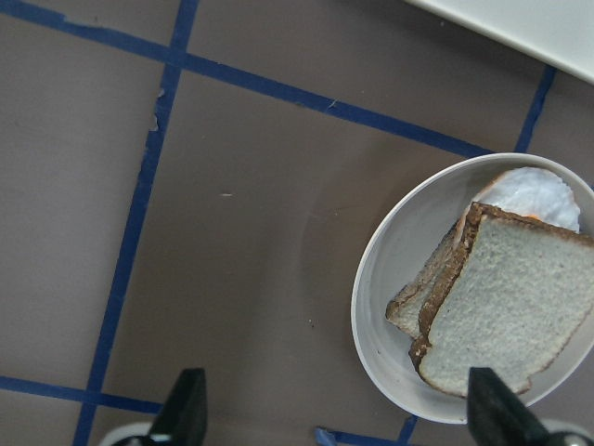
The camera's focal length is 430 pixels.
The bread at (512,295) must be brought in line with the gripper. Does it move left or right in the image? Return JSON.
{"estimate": "left"}

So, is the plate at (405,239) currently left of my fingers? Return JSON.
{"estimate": false}

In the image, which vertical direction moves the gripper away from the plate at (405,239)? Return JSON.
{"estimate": "down"}

